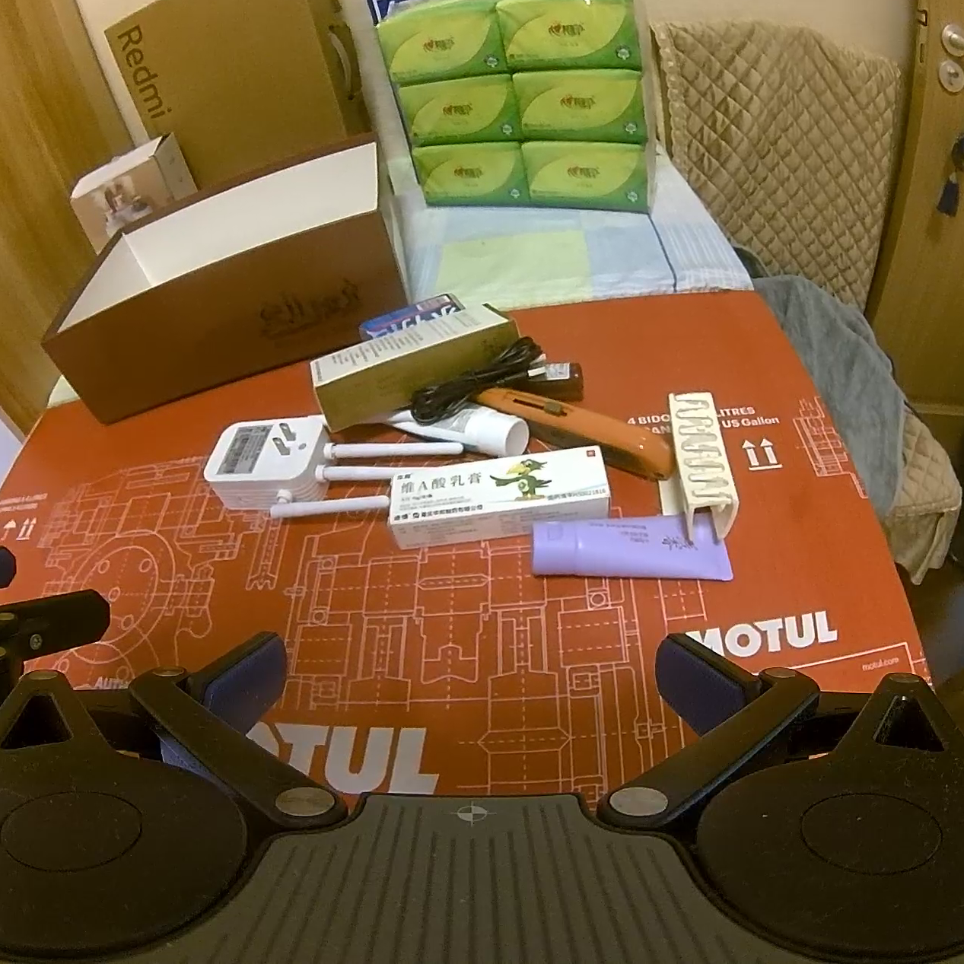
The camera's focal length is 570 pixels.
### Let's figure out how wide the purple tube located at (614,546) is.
Maybe 1.2 inches.

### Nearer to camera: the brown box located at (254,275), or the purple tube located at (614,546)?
It looks like the purple tube is nearer.

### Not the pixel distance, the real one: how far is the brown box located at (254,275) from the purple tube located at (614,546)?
I get 13.3 inches.

